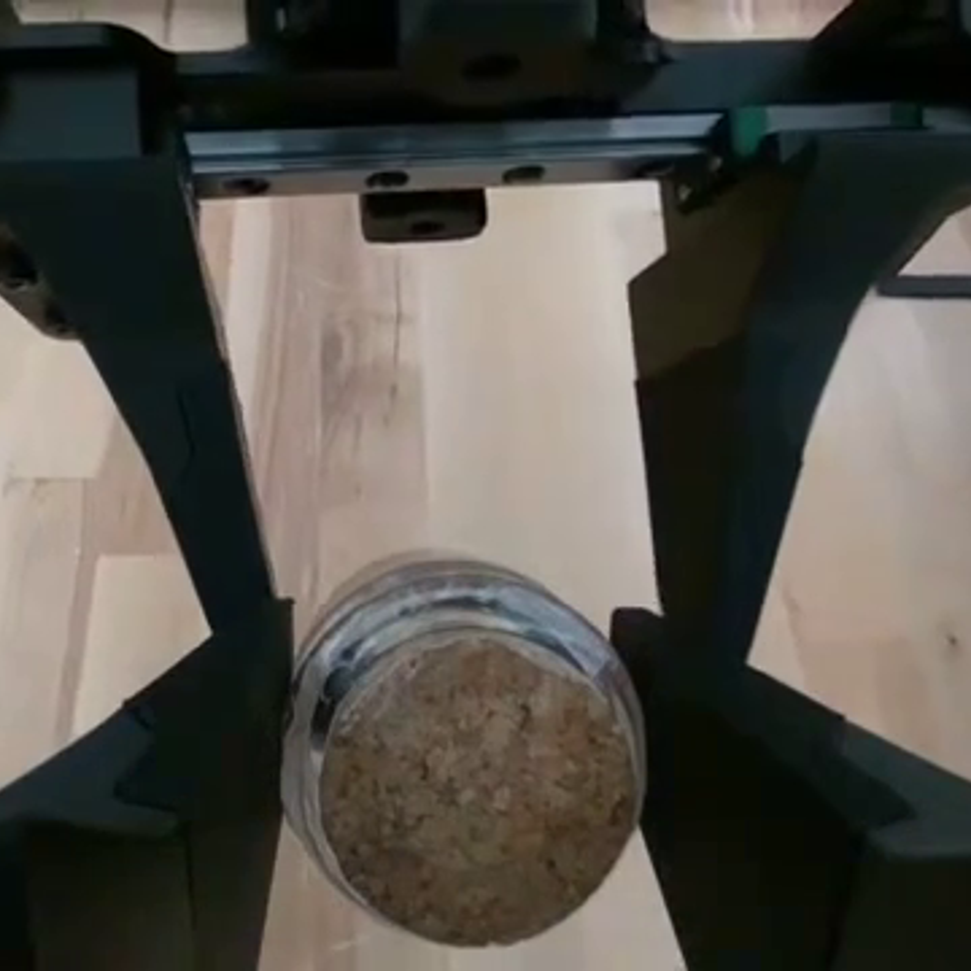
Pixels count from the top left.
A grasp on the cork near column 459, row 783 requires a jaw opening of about 0.031 m.
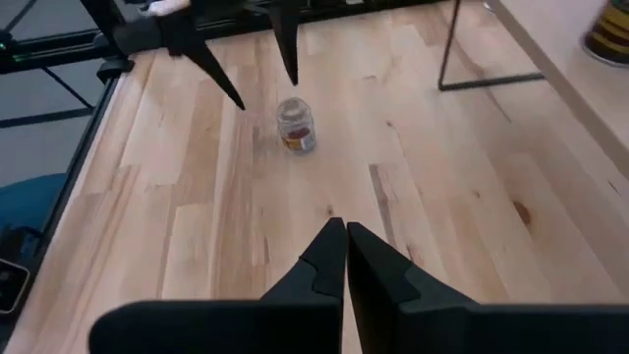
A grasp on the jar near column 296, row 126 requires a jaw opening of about 0.040 m.
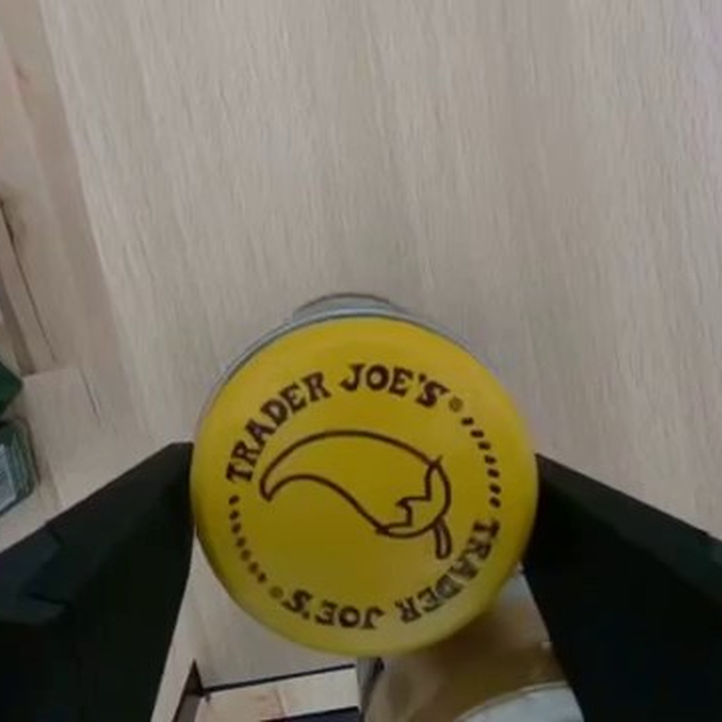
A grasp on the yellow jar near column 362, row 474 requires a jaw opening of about 0.046 m.
